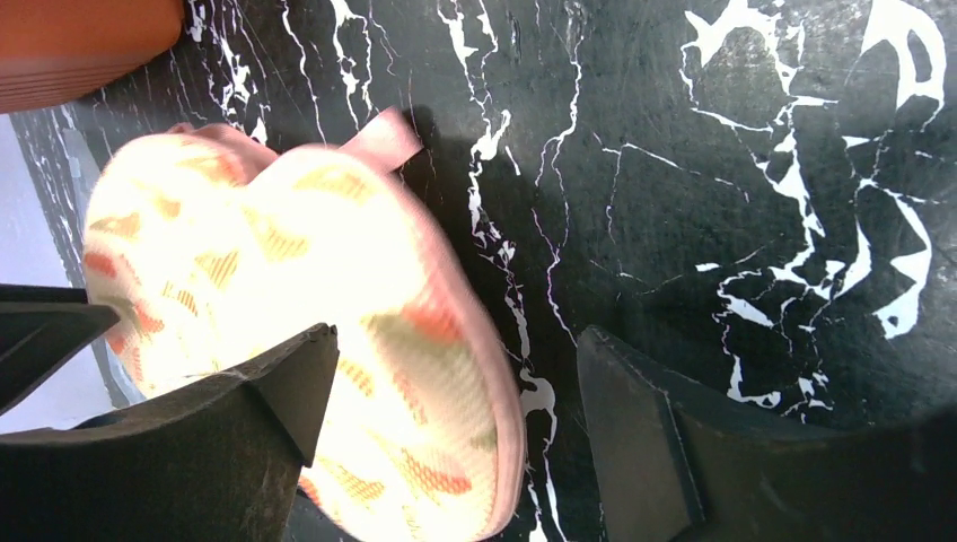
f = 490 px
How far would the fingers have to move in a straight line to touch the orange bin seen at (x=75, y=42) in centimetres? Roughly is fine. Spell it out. Twenty-six centimetres
